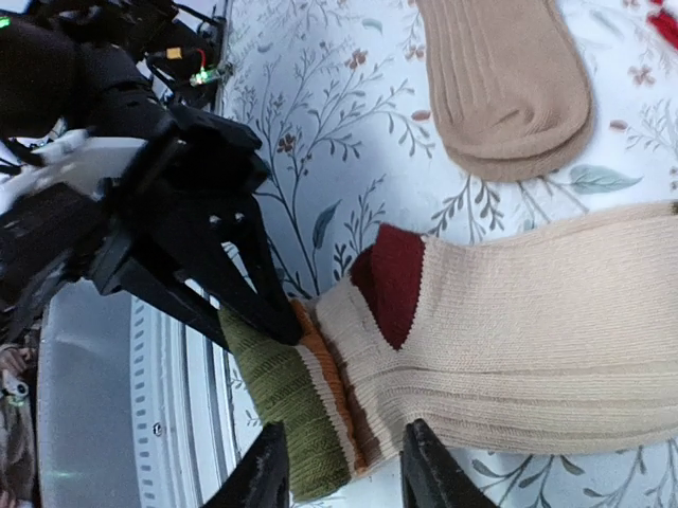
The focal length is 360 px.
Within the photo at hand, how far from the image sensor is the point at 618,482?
81mm

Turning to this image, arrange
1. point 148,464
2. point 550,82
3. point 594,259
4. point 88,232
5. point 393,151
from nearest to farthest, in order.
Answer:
point 88,232
point 594,259
point 550,82
point 393,151
point 148,464

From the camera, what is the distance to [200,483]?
18.2 centimetres

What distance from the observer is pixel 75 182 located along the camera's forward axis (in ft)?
0.30

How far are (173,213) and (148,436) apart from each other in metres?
0.20

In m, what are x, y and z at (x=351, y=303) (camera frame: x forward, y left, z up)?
(0.154, -0.005, -0.022)

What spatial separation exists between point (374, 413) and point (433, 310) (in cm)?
4.5

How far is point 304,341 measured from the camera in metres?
0.15

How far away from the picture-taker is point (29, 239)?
66mm

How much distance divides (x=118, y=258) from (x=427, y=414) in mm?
139

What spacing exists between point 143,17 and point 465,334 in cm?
39.1

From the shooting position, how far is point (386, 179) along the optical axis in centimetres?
17.8

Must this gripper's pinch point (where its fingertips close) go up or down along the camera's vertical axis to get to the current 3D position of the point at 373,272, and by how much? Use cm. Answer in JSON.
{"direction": "up", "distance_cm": 4.4}

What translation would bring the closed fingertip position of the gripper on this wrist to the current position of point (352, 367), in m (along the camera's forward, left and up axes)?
(0.048, -0.003, 0.005)

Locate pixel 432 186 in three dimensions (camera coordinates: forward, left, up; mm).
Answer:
(163, -43, 30)

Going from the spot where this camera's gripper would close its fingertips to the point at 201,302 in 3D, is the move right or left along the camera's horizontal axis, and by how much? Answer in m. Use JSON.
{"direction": "left", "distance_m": 0.062}

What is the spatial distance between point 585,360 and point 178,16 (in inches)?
19.95

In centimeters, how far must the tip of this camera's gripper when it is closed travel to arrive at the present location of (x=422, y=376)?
4.6

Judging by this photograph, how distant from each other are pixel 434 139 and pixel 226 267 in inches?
4.56

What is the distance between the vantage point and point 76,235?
81 mm

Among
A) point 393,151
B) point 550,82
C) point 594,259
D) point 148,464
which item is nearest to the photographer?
point 594,259

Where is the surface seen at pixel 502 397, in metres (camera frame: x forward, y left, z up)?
(0.111, -0.057, -0.051)

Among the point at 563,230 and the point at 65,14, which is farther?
the point at 65,14

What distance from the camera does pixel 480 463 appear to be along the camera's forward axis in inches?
4.41

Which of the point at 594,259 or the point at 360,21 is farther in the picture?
the point at 360,21

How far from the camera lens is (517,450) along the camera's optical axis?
104 millimetres

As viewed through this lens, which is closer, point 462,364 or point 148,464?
point 462,364
